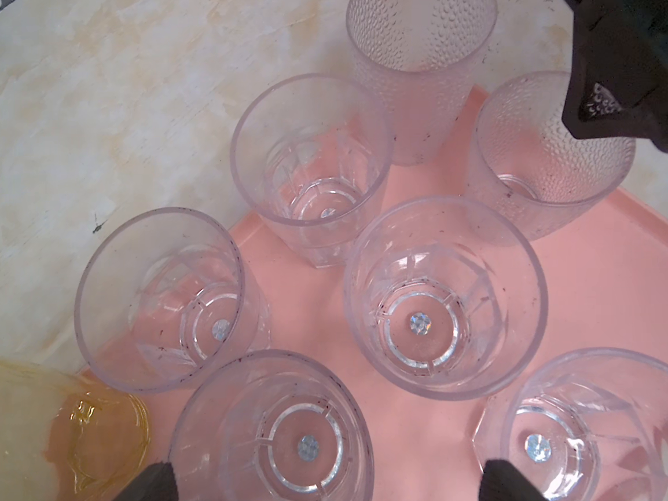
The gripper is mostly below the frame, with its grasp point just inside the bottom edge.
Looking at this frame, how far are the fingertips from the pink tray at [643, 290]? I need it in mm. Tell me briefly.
The gap is 245 millimetres.
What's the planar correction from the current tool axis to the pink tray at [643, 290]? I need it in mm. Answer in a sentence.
It's 197 millimetres to the right and 31 millimetres down in the gripper's frame.
